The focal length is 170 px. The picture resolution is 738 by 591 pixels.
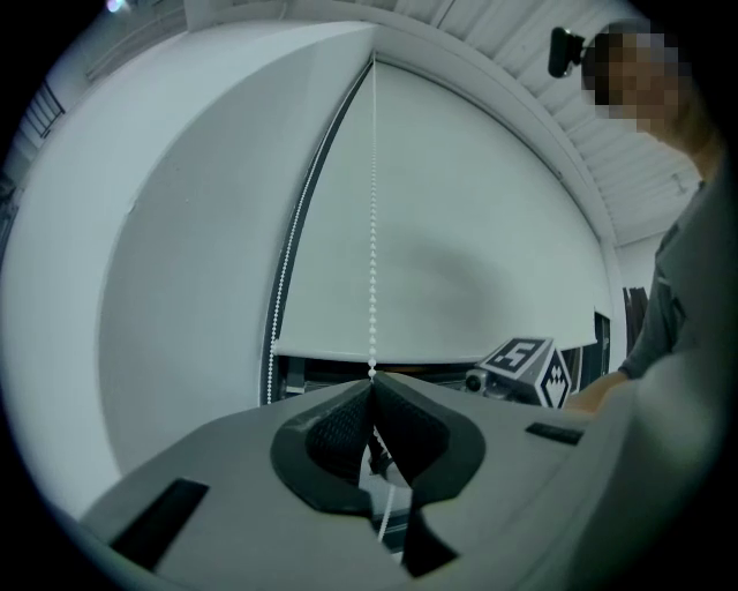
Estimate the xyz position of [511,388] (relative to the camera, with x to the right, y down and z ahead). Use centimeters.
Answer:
(13.7, 9.0, 12.7)

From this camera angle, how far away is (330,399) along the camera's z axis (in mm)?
74

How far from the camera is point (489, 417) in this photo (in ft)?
0.165

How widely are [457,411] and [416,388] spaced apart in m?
0.027

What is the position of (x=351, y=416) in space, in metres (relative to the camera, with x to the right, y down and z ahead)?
(-0.009, 0.061, 0.077)

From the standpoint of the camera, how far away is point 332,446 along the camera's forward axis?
6.3 centimetres

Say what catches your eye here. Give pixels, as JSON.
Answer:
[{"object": "chain", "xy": [373, 230]}]

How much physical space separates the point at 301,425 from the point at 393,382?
54 mm

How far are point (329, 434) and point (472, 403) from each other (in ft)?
0.208

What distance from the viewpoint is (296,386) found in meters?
0.274

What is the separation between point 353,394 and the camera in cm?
8.1

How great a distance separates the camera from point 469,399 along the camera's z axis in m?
0.066

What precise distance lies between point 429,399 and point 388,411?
0.029m

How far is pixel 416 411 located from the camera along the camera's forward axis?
67 millimetres

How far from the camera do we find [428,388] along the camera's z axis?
82 mm
